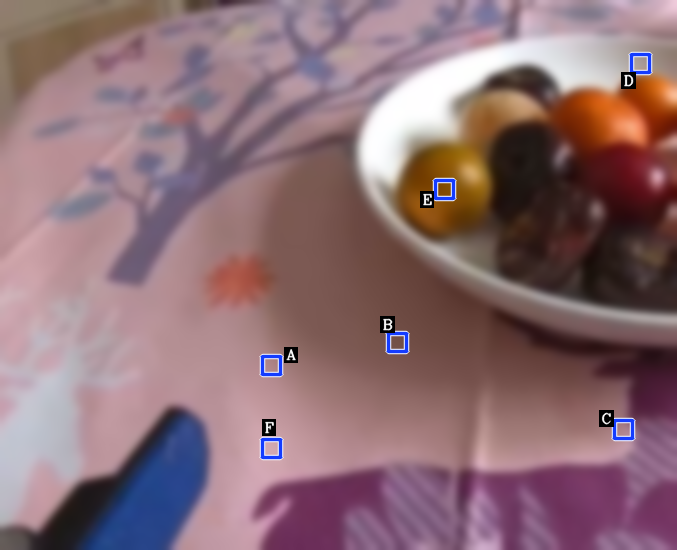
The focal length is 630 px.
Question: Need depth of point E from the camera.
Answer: The depth is 23.0 centimetres.

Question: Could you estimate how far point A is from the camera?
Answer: Around 22.8 centimetres.

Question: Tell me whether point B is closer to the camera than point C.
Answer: No.

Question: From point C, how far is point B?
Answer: Roughly 8.5 centimetres in a straight line.

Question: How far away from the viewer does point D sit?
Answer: Its depth is about 32.9 centimetres.

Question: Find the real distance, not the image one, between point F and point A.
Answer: Estimated: 3.6 centimetres.

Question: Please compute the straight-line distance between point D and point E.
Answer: 19.5 centimetres or so.

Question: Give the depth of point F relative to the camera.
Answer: The depth is 20.0 centimetres.

